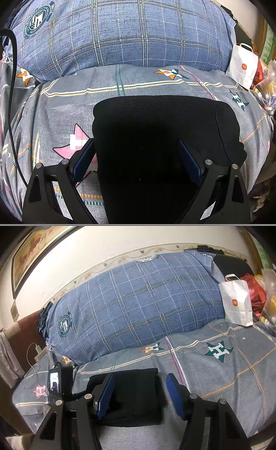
The depth of the point at 98,54 exceeds that of the bedspread located at 69,107 by 111 millimetres.
Measured from the camera, the point at 106,133 is 99 millimetres away.
Checking the point at 85,39 against the point at 131,172, the one with less depth is the point at 131,172.
The bedspread located at 69,107 lies at a distance from the point at 132,109 of about 148 millimetres.
The depth of the point at 83,93 is 207 millimetres.
The point at 132,109 is at a depth of 108 millimetres.
From the lens, the point at 103,84 is about 233 millimetres away.
